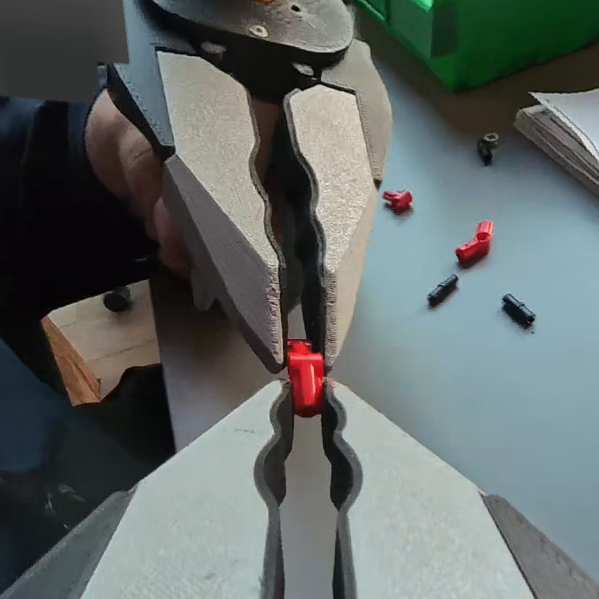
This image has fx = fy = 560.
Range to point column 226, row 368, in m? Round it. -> ~0.25 metres.
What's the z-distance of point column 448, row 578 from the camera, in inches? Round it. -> ~3 inches.
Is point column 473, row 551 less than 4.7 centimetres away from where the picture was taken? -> No.
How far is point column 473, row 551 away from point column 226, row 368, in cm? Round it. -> ~18 centimetres.
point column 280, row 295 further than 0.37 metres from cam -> No.
